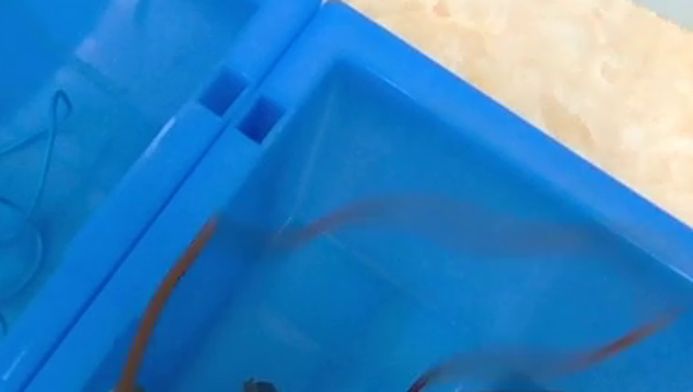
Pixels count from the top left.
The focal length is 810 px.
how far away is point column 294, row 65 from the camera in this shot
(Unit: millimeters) 191 mm
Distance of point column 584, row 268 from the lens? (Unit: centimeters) 21.0 cm
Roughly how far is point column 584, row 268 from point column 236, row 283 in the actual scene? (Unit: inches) 4.5 in
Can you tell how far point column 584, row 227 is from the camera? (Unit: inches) 7.7 in
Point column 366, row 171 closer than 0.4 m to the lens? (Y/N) Y
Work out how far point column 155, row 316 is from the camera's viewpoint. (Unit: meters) 0.170 m
